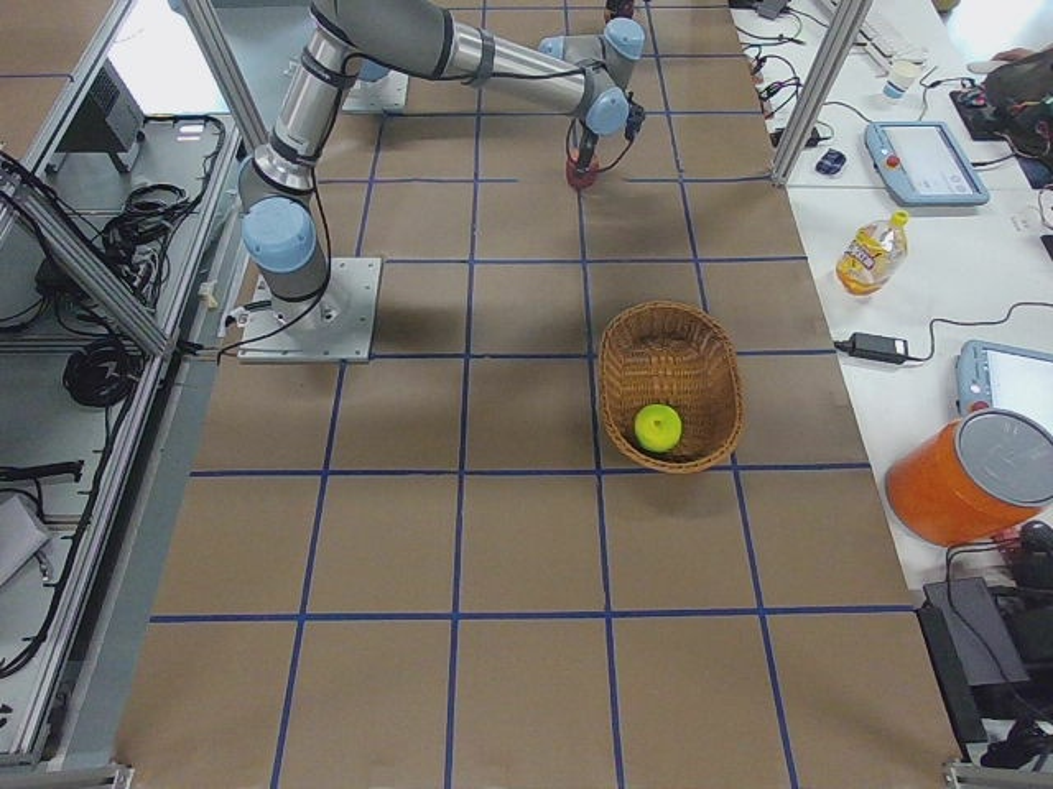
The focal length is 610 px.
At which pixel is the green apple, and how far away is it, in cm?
(658, 428), 100.8 cm
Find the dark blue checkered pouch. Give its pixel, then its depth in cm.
(831, 161), 151.7 cm
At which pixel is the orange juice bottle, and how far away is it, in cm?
(876, 247), 126.6 cm
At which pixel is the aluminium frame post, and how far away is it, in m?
(846, 32), 1.098 m
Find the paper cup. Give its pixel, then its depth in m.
(905, 71), 1.628 m
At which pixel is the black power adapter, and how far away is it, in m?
(879, 347), 1.254 m
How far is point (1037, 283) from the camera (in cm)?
135.4
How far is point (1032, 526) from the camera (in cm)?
106.7
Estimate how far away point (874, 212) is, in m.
1.47
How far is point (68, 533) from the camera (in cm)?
167.5
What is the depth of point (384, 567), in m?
0.98
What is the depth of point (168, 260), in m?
2.15
